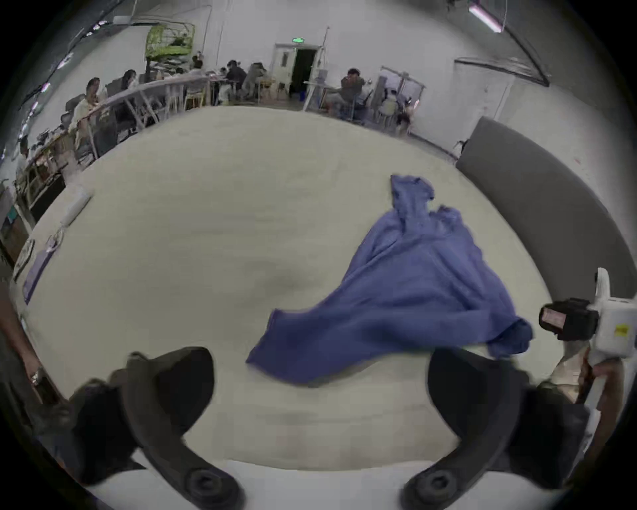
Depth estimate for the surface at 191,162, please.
about 34.4 cm
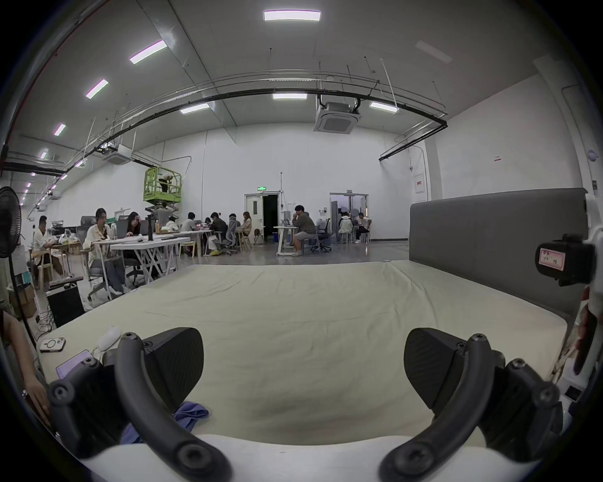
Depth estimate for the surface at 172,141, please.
about 634.1 cm
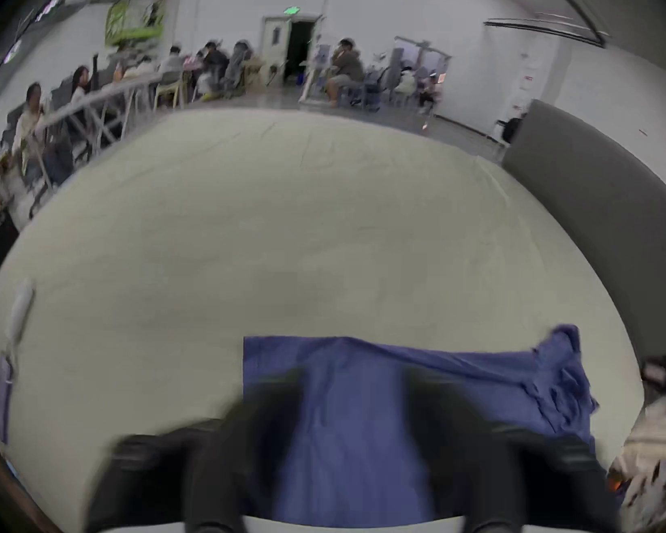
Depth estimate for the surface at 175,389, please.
about 18.4 cm
